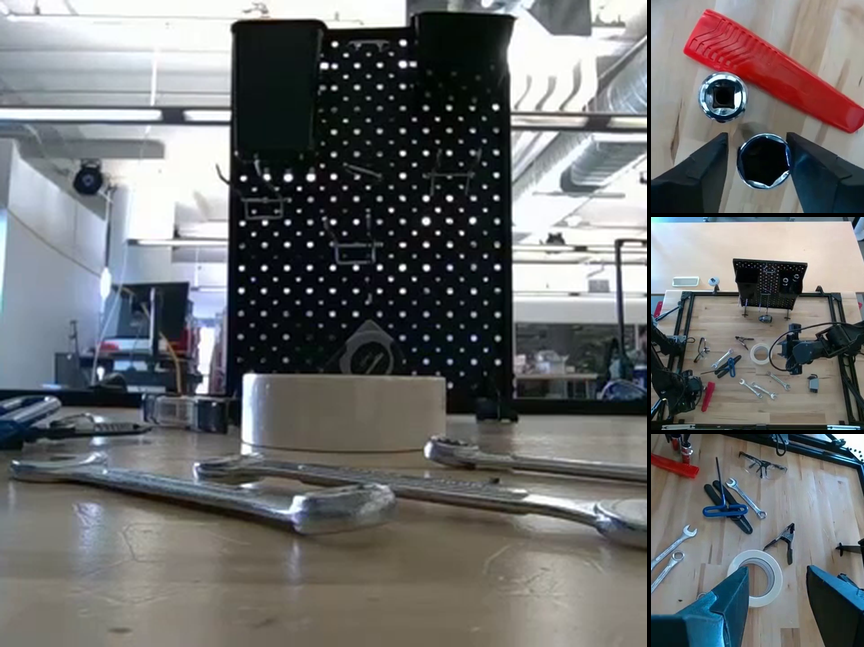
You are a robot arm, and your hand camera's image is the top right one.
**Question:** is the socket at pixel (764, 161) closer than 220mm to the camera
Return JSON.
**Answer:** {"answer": true}

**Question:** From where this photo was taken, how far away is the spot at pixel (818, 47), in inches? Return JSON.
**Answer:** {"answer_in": 6.0}

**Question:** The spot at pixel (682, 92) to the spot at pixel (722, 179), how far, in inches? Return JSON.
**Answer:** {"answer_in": 3.0}

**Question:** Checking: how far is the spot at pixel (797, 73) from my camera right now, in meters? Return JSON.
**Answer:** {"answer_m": 0.140}

